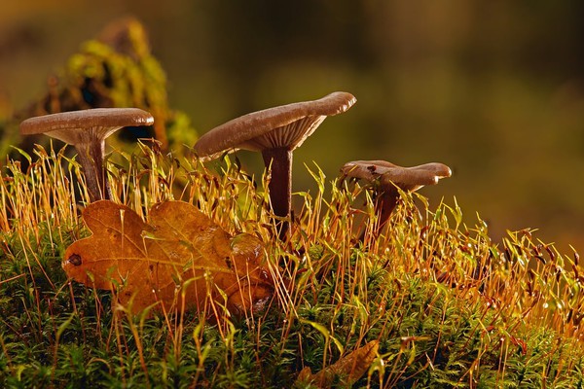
<question>Please check if the mushroom seen at (x=274, y=140)'s width goes beyond 2 cm. Write 1 for yes and 0 for no.</question>
<answer>1</answer>
<question>the depth at the mushroom seen at (x=274, y=140)? Round it.</question>
<answer>33 cm.</answer>
<question>Now find how far the mushroom seen at (x=274, y=140) is from the dried oak leaf seen at (x=169, y=259). Round it.</question>
<answer>The distance is about 5 cm.</answer>
